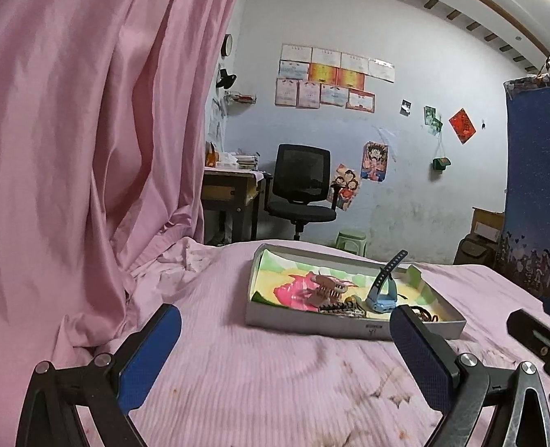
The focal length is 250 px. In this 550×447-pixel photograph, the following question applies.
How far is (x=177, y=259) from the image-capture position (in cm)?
76.0

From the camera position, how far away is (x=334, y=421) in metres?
0.147

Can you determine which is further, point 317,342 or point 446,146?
point 446,146

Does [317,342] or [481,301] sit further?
[481,301]

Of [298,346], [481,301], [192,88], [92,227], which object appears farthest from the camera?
[192,88]

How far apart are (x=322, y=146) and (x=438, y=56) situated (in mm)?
1874

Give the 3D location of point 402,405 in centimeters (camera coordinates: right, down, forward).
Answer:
(11.1, 16.0, 15.6)

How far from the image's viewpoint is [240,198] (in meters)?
1.118

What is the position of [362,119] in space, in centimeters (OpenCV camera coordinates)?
(81.1, -98.6, 212.0)

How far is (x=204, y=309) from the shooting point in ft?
1.038

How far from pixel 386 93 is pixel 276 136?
1.178m

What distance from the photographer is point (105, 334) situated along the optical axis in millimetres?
299

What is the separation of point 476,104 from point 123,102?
330.9cm

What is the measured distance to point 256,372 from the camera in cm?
20.6

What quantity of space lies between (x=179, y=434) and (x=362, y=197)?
2.355 metres

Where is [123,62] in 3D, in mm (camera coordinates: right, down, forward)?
(-289, -306, 337)

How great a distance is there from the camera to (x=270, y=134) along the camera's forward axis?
2.166 metres

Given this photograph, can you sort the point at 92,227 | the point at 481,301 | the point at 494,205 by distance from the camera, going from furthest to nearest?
the point at 494,205
the point at 481,301
the point at 92,227

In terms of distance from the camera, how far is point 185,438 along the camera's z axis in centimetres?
11.9

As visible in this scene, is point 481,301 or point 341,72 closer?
point 481,301

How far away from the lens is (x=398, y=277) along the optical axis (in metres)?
0.519

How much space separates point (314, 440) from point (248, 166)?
1.814m

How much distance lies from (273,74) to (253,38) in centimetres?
47.5
